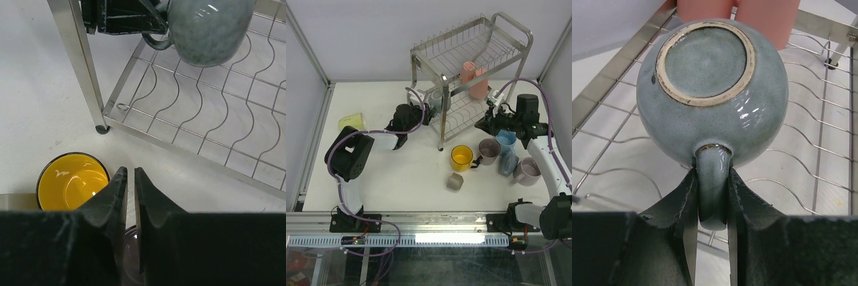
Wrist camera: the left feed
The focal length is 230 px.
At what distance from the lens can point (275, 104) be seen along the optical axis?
0.391m

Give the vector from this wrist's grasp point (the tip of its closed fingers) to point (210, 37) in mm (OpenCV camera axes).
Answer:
(81, -134, 105)

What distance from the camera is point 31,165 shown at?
36.0cm

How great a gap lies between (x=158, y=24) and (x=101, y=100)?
11.5cm

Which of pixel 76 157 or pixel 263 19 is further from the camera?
pixel 263 19

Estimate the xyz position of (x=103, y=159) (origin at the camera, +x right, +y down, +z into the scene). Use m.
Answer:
(-0.064, 0.026, 0.364)

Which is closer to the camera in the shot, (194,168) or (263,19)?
(194,168)

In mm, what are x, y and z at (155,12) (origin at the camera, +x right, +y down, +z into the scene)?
(14, -151, 269)

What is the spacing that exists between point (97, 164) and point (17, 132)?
0.184 metres

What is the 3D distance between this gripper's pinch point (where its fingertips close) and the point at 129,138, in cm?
22.8

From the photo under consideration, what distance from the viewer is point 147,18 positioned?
0.274 meters

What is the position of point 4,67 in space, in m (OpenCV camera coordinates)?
(-0.254, -0.140, 0.414)

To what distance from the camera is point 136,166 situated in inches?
14.21

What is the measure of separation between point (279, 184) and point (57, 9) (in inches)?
14.31

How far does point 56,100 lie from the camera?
1.293ft

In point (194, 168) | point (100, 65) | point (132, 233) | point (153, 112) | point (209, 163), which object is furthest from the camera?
point (100, 65)

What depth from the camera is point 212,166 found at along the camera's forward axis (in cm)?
30.0

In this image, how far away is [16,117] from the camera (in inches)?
15.13

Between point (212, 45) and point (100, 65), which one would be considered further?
point (100, 65)

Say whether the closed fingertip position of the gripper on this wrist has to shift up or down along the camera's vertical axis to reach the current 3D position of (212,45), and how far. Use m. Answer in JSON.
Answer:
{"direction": "up", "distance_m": 0.127}

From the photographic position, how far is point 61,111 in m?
0.388

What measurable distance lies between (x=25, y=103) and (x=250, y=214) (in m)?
0.427

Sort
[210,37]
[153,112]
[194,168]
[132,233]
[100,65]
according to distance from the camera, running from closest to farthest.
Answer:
1. [210,37]
2. [132,233]
3. [194,168]
4. [153,112]
5. [100,65]

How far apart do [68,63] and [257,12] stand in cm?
33.4

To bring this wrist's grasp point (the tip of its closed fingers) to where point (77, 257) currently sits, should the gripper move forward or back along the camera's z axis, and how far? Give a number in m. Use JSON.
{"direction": "back", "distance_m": 0.112}

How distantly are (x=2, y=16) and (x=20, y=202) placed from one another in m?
0.385

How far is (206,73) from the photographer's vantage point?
16.13 inches
